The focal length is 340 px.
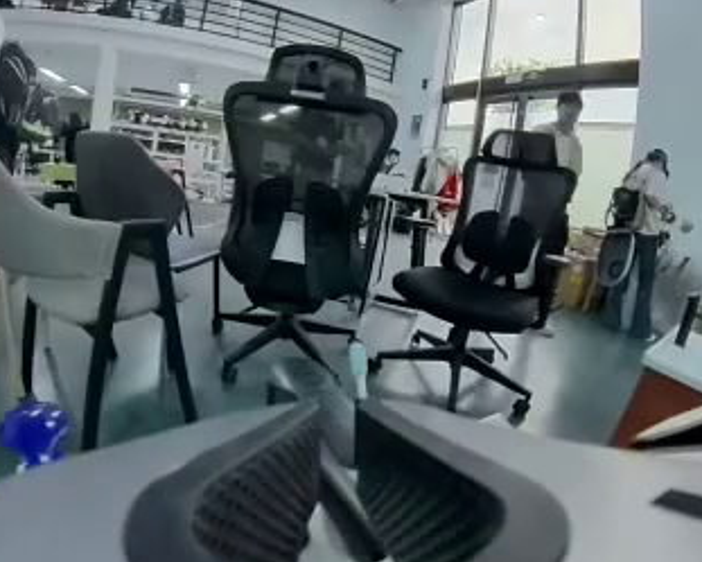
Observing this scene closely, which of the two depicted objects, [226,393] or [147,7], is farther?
[147,7]

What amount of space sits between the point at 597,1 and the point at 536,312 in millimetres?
4576

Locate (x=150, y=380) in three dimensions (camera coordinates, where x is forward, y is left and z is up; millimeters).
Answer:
(1072, 689, -363)

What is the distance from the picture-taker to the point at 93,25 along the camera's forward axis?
338.5cm

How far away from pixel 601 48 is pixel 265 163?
4506mm

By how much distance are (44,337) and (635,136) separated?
4730 millimetres

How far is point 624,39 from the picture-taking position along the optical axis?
2731 millimetres

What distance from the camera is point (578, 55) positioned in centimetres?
322.9

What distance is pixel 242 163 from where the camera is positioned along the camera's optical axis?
984 mm

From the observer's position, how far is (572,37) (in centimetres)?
327.3

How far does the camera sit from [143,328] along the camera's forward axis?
4.489ft

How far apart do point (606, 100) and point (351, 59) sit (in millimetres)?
4085

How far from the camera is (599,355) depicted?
6.400 ft

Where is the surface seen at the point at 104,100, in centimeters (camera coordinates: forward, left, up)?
(394.7, 372.1, 263.7)

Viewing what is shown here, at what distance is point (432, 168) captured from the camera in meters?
4.850

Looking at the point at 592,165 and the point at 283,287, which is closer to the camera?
the point at 283,287

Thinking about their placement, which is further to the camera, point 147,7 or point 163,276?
point 147,7
